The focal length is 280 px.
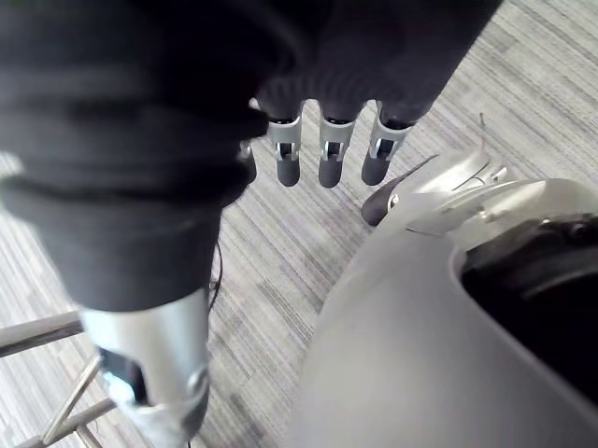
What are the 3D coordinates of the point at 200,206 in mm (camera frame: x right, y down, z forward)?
(-19, -6, 60)

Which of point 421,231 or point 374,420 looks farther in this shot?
point 421,231

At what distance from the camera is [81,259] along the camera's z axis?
6.1cm

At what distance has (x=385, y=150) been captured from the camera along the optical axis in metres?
0.16

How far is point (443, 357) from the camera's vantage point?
10.3 centimetres

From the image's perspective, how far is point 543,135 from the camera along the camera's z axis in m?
0.49

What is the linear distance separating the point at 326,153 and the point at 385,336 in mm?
107

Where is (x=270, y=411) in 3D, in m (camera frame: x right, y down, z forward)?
(-0.047, 0.405, 0.649)

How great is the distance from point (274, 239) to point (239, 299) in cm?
16.8

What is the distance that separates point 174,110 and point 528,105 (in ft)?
2.18

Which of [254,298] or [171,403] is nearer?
[171,403]

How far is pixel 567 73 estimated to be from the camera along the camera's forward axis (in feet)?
1.56

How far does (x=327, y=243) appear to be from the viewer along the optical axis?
2.015ft

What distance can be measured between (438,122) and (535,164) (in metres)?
0.18

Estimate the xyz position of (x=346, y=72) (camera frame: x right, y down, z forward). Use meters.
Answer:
(0.014, -0.042, 0.074)

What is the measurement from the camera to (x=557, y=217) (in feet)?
0.48

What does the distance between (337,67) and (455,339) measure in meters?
0.10

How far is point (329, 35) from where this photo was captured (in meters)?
0.06

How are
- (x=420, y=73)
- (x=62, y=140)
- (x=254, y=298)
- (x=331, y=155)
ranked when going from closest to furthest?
(x=62, y=140)
(x=420, y=73)
(x=331, y=155)
(x=254, y=298)

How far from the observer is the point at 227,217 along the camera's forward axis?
684mm

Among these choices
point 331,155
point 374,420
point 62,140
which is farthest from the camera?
point 331,155

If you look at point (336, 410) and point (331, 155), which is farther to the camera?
point (331, 155)

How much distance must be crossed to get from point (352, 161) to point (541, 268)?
0.50 m
